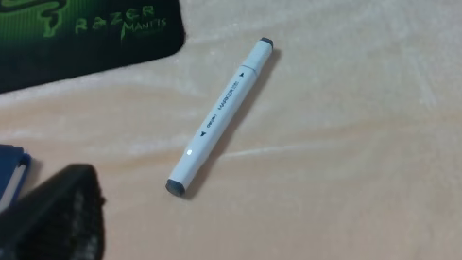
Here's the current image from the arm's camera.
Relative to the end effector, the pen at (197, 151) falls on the left.
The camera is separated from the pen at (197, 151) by 41 cm.
